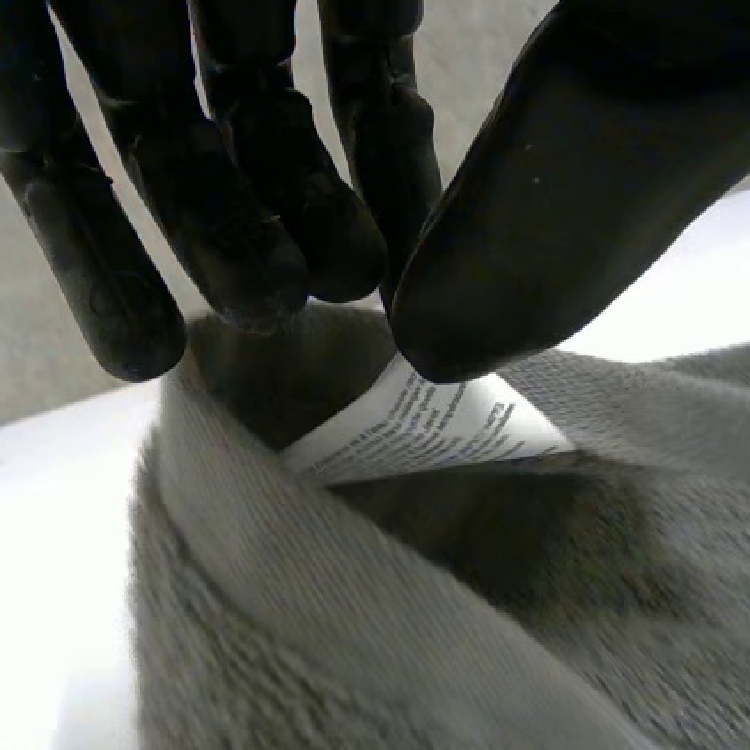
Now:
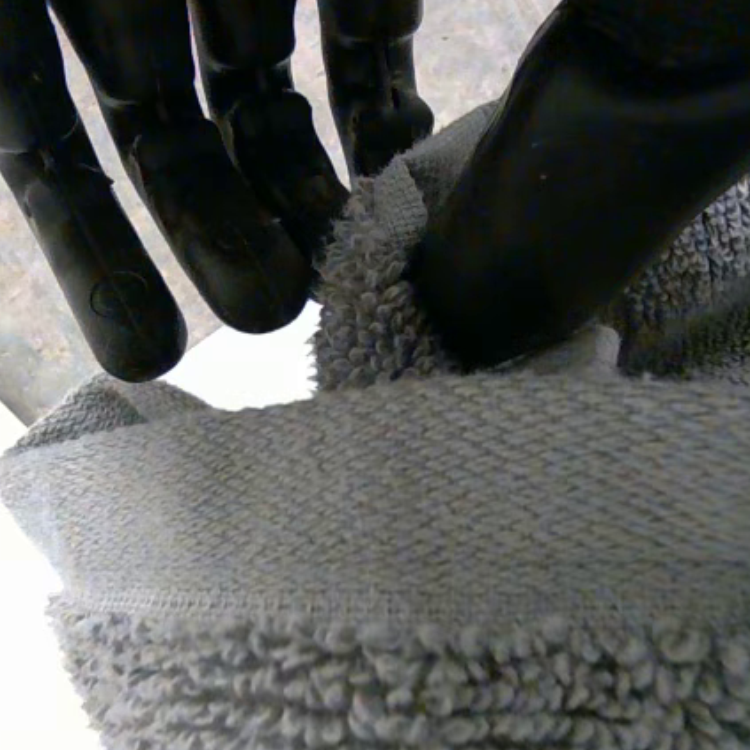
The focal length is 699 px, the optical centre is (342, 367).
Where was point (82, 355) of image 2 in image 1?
out of view
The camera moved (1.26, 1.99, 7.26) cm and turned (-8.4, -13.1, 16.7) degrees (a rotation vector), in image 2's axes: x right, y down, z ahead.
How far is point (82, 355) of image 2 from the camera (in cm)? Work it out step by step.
Match in image 1: out of view, so can't triangulate
Depth ≈ 61.0 cm
